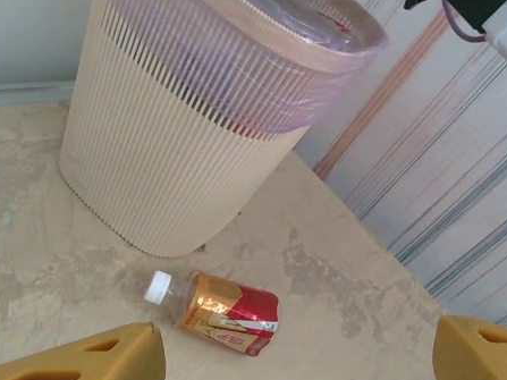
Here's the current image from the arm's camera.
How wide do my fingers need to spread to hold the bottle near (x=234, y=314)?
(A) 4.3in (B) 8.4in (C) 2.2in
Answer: C
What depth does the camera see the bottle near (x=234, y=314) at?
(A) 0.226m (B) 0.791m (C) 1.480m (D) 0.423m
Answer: D
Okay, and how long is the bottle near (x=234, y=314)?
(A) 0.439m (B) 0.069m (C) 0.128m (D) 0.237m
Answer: C
